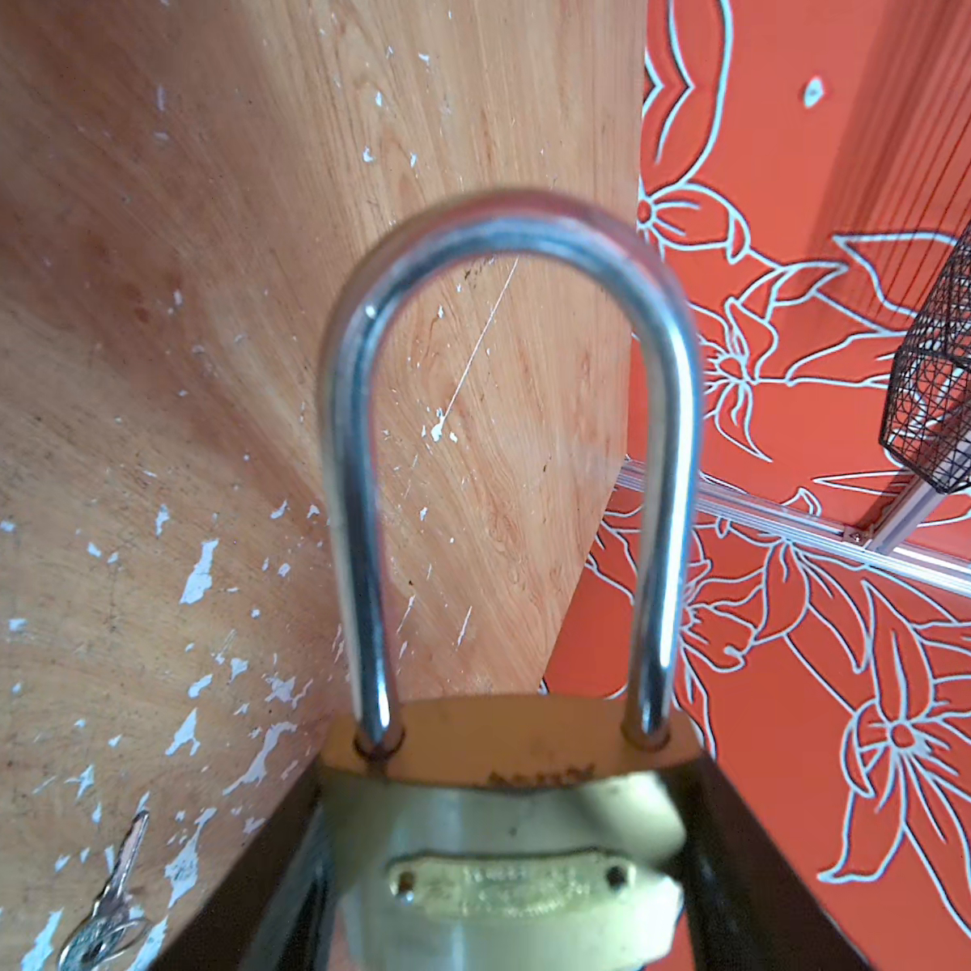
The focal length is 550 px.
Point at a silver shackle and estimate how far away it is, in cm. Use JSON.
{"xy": [516, 220], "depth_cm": 5.7}
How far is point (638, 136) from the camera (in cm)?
48.4
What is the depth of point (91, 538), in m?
0.14
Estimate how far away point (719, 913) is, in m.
0.08
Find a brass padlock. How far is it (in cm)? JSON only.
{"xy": [500, 814], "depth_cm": 7.4}
